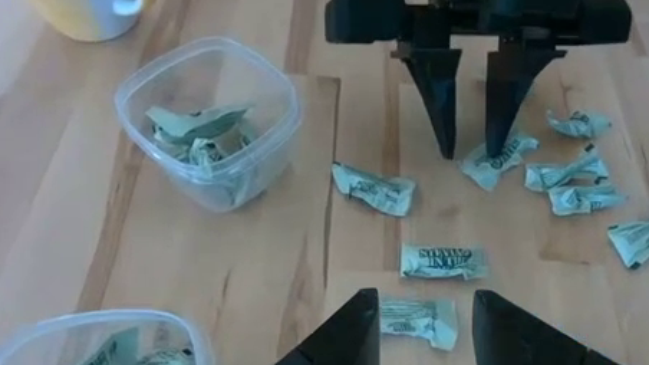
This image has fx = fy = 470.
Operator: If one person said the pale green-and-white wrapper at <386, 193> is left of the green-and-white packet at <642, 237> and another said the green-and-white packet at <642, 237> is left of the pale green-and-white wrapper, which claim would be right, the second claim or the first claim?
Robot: the first claim
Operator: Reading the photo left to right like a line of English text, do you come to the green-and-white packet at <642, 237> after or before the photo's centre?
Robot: after
